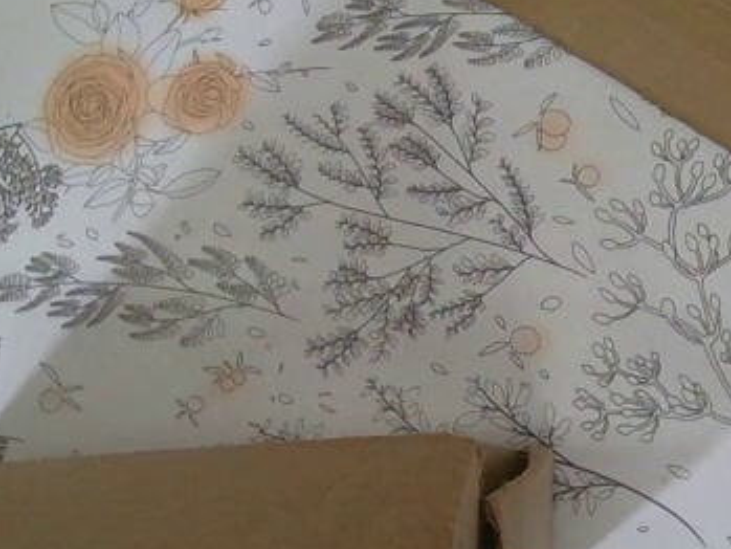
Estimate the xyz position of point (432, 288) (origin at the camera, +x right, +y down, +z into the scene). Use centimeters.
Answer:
(2.1, 0.4, 25.7)

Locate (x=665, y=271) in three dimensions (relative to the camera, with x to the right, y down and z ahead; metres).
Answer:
(0.090, -0.001, 0.240)

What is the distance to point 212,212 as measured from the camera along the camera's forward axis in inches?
11.07

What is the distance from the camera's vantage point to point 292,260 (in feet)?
0.889

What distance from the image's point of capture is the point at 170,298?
11.01 inches

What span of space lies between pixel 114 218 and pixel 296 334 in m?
0.078

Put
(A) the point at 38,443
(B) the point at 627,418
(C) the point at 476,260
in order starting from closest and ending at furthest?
(B) the point at 627,418 < (C) the point at 476,260 < (A) the point at 38,443

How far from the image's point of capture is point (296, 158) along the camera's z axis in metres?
0.277

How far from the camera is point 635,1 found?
0.253 meters

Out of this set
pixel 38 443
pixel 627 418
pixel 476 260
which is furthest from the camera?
pixel 38 443

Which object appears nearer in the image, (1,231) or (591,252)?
(591,252)

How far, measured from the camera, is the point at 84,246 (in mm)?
291

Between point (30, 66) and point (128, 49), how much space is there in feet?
0.128

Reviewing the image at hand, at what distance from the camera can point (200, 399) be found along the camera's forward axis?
0.270 meters

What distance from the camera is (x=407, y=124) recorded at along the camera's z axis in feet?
0.884

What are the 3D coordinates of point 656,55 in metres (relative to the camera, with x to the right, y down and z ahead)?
(0.091, -0.068, 0.249)

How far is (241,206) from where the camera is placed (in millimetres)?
279

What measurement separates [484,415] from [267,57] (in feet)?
0.466

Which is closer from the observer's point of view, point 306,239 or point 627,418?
point 627,418

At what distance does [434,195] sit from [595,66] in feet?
0.215

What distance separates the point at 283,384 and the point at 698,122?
0.153 meters

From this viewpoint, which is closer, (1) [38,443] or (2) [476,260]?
(2) [476,260]

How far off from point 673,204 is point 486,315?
6.6cm
